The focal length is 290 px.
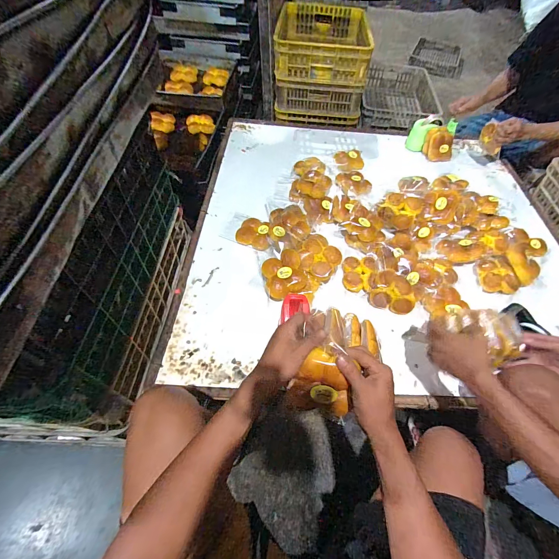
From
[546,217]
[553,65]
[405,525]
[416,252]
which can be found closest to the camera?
[405,525]

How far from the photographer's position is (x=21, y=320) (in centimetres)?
30.6

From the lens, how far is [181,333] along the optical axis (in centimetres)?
77.5

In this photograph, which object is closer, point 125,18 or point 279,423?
point 125,18

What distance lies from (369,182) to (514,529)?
3.833ft

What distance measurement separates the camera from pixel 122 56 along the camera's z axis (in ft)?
1.587

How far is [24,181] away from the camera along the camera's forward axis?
0.985 feet

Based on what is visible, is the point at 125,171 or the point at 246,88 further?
the point at 246,88

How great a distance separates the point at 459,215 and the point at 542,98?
2.843 ft

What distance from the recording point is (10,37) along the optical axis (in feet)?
0.935

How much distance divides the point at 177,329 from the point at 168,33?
4.885 feet

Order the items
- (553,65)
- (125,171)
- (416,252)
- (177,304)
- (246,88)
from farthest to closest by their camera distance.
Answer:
(246,88) > (553,65) > (416,252) > (177,304) > (125,171)

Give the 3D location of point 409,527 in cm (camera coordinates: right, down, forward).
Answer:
(16.0, 30.4, 34.6)

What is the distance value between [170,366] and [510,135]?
1427 millimetres

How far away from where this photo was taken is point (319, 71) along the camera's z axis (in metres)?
1.333

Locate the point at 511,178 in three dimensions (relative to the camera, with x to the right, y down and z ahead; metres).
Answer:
(0.960, -0.415, 1.169)

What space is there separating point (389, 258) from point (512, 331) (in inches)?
14.36

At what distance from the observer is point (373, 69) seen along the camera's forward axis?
1.987 metres

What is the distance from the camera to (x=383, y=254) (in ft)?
2.860

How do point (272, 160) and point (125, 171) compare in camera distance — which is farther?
point (272, 160)

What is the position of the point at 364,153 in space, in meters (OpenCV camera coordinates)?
(0.378, -0.553, 1.290)

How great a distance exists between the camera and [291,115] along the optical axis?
1.459m

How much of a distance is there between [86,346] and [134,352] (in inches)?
5.91
